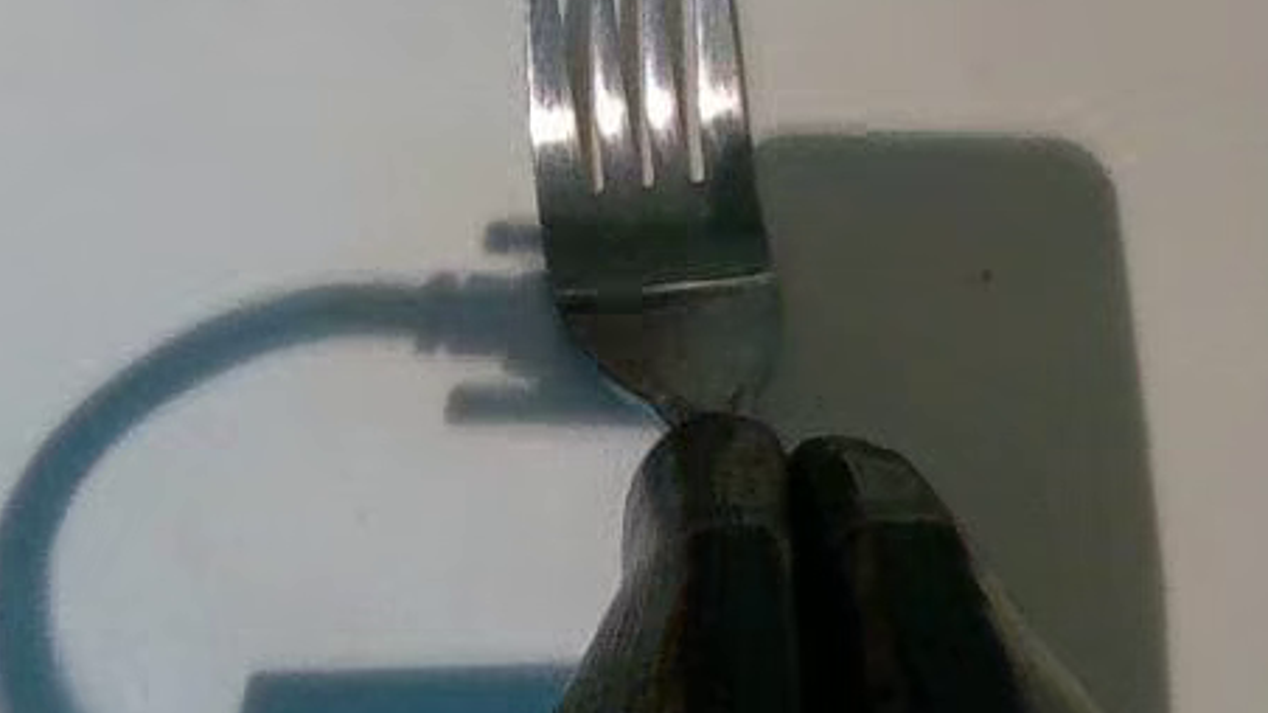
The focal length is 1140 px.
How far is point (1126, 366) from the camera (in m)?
0.13
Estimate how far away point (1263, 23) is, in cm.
15.8
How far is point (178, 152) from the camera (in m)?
0.13
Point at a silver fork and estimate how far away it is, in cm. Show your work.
Pixel: (666, 290)
Edges: (530, 140), (744, 108)
Apparent size = √((744 - 530)² + (140 - 108)²) = 216 px
Physical size ≈ 2.6 cm
Distance from the camera = focal length · physical size / apparent size = 1140 · 2.6 / 216 = 13.7 cm
